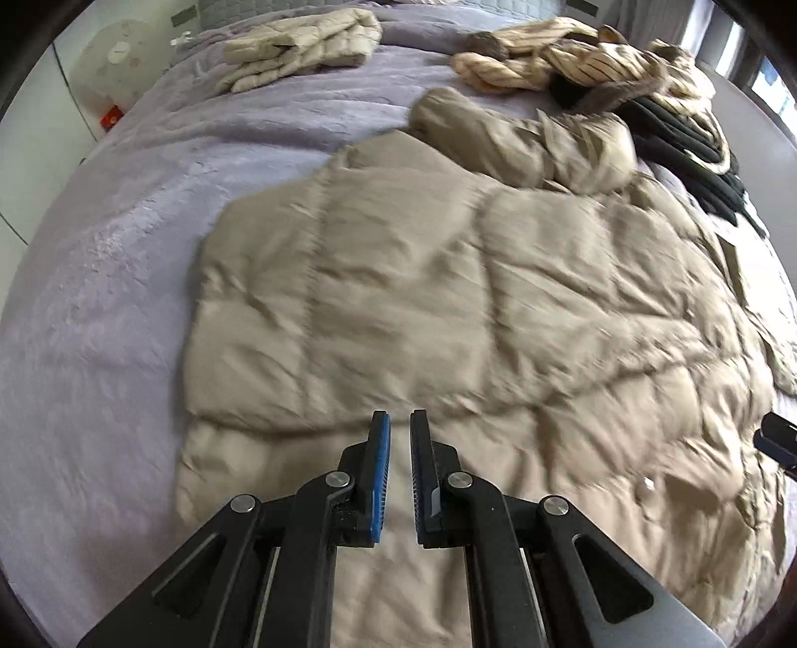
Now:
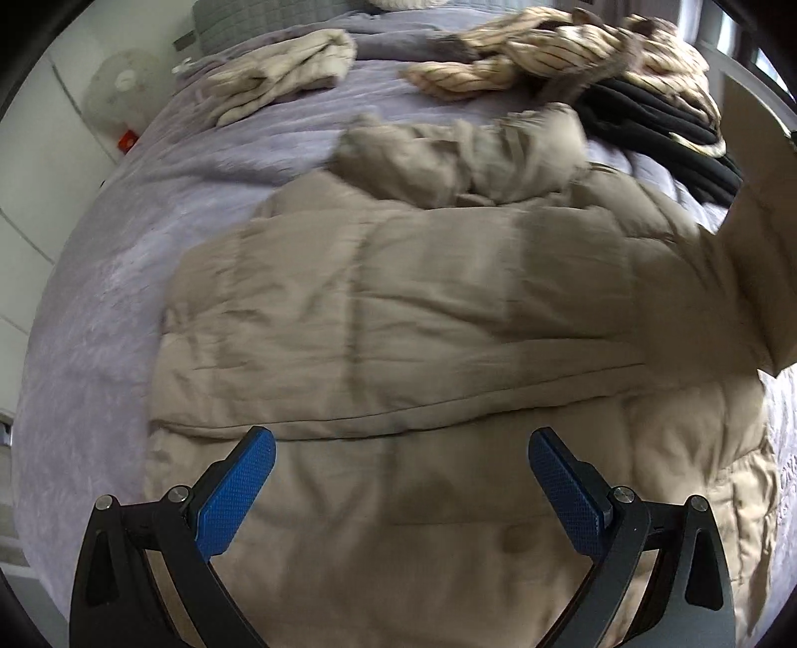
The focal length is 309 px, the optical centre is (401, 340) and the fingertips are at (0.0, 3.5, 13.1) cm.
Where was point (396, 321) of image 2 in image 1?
[536, 289]
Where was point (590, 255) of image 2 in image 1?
[660, 249]
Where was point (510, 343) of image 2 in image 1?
[619, 316]
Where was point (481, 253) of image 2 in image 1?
[587, 236]
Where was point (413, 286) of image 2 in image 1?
[543, 258]
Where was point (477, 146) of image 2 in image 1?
[557, 139]
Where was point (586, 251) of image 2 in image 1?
[656, 245]
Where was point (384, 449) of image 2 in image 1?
[533, 418]
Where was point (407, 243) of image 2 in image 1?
[522, 216]
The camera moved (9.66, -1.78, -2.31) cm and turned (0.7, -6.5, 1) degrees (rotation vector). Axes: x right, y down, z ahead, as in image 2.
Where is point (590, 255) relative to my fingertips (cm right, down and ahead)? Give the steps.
Same point in image 1: (660, 249)
Lens distortion: too large to triangulate
Depth ≈ 17.2 cm
Right of the camera ≈ 12.6 cm
Down from the camera ≈ -5.7 cm
Offset = (right, down, depth) - fingertips = (12.6, -5.7, 17.2) - (0.0, 3.5, 13.1) = (12.6, -9.2, 4.1) cm
Would closing now pinch that exact spot? no
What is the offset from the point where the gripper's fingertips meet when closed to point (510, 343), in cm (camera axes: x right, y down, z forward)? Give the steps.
Same point in image 1: (619, 316)
Lens distortion: too large to triangulate
Depth ≈ 17.0 cm
Right of the camera ≈ 6.3 cm
Down from the camera ≈ 0.2 cm
Offset = (right, down, depth) - fingertips = (6.3, 0.2, 17.0) - (0.0, 3.5, 13.1) = (6.3, -3.3, 3.9) cm
Would closing now pinch that exact spot? no
